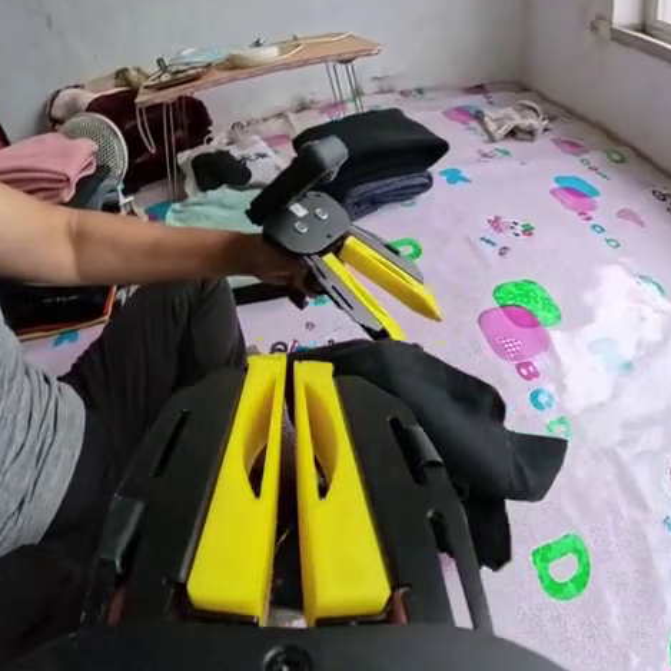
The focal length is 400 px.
Please report the distance between the lens and the surface at [432, 643]. I need it in cm. Return JSON.

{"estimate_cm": 4.7}

Estimate, in the real 3D scene, the distance from the surface at [133, 638] to the surface at [202, 657]. I need it in cm. Return JSON.

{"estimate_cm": 1.0}

Say the depth of the surface at [133, 638]. I need it in cm. Return JSON.

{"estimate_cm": 4.1}

Estimate the distance between the camera and the surface at [202, 657]. I need it in cm. Return JSON.

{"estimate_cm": 4.1}

If I'm looking through this camera, how far away is the surface at [236, 654]? I need it in cm. Return JSON.

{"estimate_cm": 4.3}

If you stretched a string from the surface at [432, 643] straight to the surface at [236, 654], how long would it be? I need it in cm. Return JSON.

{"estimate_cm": 2.8}

